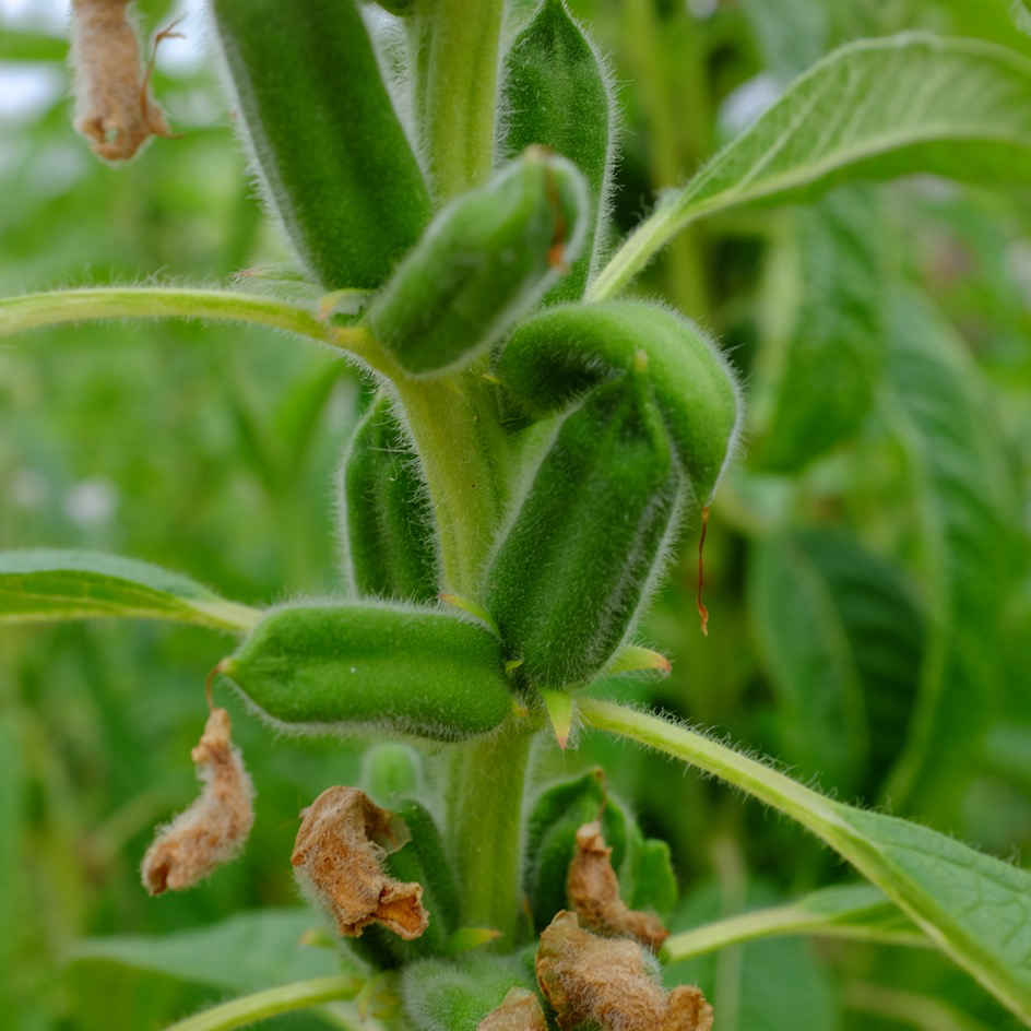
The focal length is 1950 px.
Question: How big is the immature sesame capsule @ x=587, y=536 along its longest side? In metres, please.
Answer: Estimated 0.025 metres.

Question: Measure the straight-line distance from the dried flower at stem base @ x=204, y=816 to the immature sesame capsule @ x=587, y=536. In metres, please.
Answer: It comes to 0.037 metres.

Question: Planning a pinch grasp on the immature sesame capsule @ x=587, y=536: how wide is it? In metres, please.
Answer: It's about 0.011 metres across.

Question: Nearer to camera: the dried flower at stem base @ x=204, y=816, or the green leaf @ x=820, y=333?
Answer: The dried flower at stem base is closer to the camera.

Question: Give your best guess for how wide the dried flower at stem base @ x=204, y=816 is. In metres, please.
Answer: Around 0.005 metres across.

